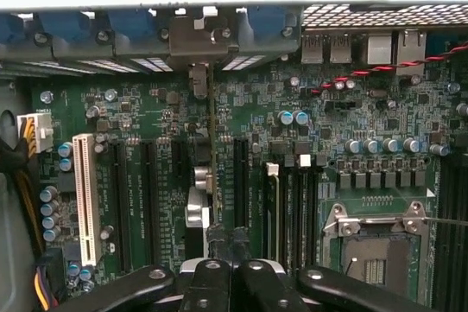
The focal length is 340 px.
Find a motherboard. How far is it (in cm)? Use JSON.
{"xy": [166, 163], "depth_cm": 22.9}
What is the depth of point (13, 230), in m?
0.209
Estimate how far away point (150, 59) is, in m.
0.133
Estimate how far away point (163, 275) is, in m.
0.099
